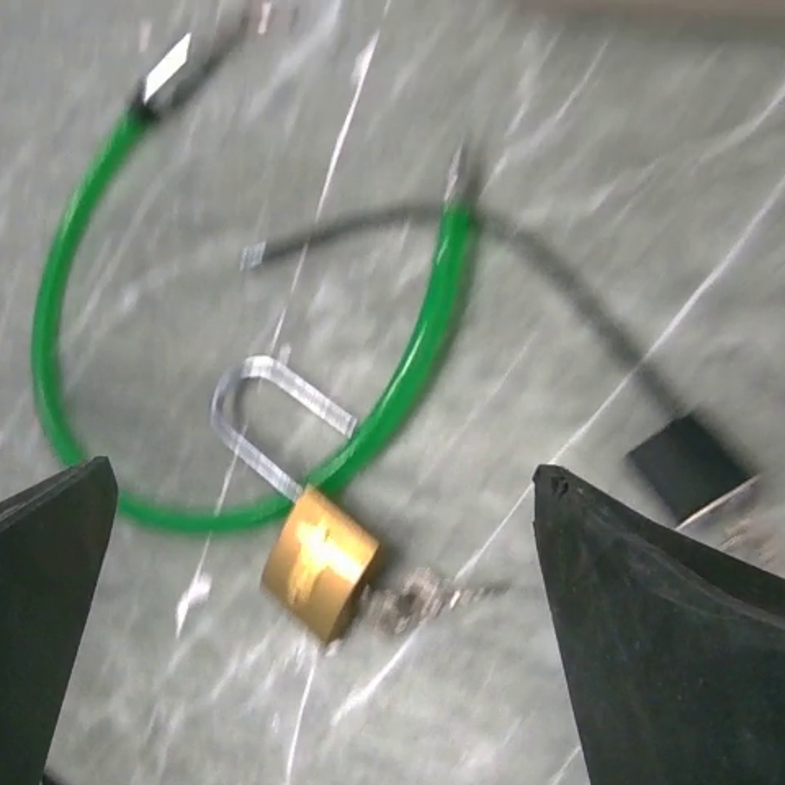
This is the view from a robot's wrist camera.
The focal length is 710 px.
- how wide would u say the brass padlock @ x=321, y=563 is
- 1.7 in
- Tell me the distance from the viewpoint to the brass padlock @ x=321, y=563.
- 12.2 in
